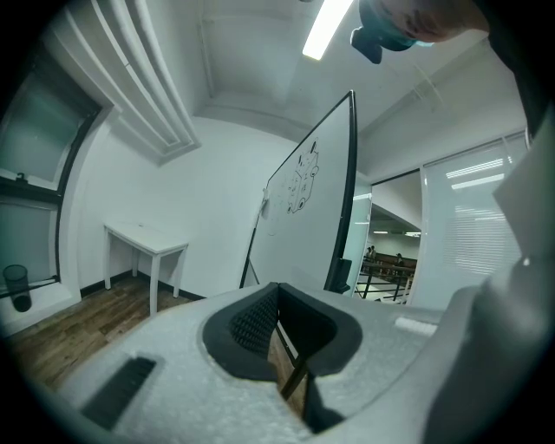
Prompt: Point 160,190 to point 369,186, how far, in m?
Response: 3.220

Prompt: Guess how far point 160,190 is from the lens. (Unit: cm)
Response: 139.2

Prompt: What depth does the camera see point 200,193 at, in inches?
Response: 59.2

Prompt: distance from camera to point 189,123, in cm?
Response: 109.5

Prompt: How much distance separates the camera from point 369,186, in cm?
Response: 197.1

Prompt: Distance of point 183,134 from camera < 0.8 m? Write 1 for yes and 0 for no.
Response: 0

